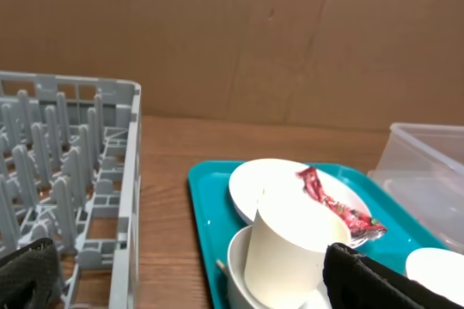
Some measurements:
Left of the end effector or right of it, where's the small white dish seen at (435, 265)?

right

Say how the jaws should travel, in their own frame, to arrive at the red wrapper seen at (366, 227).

right by 20.2 cm, down by 14.4 cm, forward by 18.1 cm

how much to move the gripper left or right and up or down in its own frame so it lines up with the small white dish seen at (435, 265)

right by 23.8 cm, down by 14.4 cm

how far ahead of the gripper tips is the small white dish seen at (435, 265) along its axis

12.5 cm

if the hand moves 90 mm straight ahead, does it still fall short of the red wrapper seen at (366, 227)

yes

